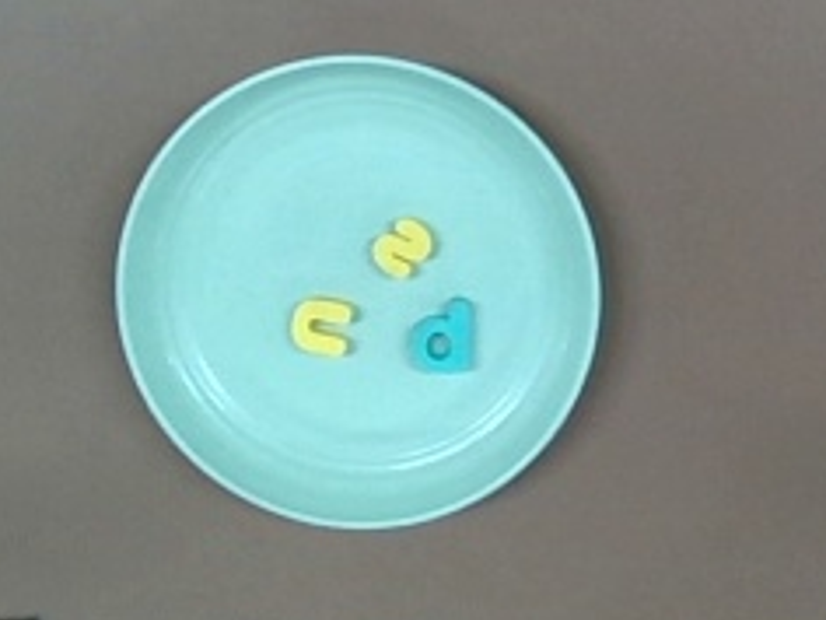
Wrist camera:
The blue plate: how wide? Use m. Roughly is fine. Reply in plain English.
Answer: About 0.20 m, judging by the image.
